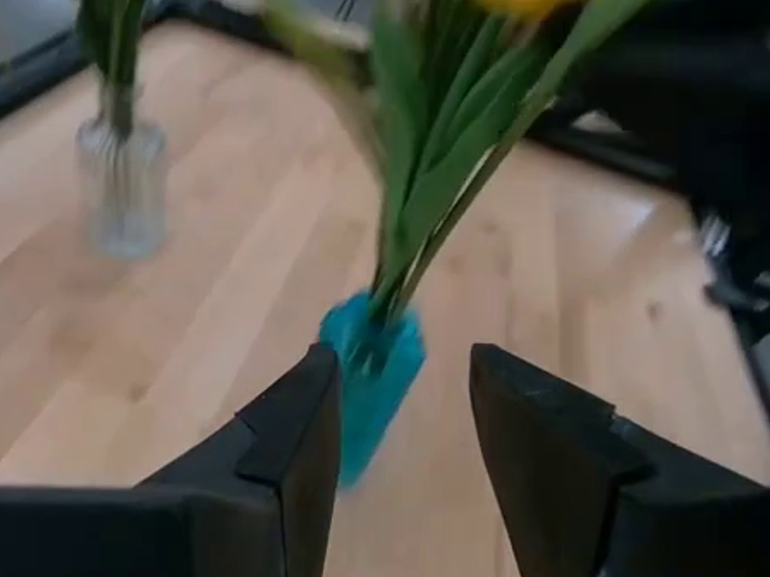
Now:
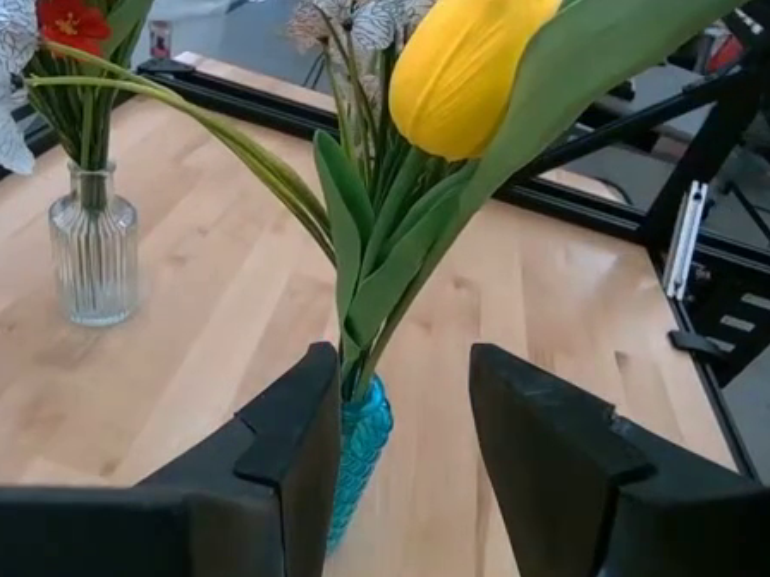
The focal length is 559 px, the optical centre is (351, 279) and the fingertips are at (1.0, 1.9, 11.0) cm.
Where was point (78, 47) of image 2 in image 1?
out of view
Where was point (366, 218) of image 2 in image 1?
[422, 109]
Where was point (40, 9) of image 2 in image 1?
out of view
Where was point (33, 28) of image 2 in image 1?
out of view
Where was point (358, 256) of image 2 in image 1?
[411, 156]
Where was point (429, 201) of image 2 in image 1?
[496, 81]
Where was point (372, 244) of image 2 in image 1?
[435, 133]
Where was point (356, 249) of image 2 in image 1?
[409, 149]
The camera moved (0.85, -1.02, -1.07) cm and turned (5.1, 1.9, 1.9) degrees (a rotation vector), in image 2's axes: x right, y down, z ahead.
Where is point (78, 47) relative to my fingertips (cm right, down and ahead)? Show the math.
In image 1: out of view, so can't triangulate
Depth: about 27.0 cm
Right of the camera: about -13.4 cm
Down from the camera: about -11.4 cm
From the fingertips = (right, down, depth) - fingertips = (-13.4, -11.4, 27.0) - (1.0, 1.9, 11.0) = (-14.4, -13.3, 16.0) cm
Between the fingers? no
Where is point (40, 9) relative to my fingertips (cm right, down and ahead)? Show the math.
In image 1: out of view, so can't triangulate
Depth: about 26.1 cm
Right of the camera: about -14.7 cm
Down from the camera: about -12.8 cm
From the fingertips = (right, down, depth) - fingertips = (-14.7, -12.8, 26.1) - (1.0, 1.9, 11.0) = (-15.7, -14.7, 15.1) cm
Between the fingers? no
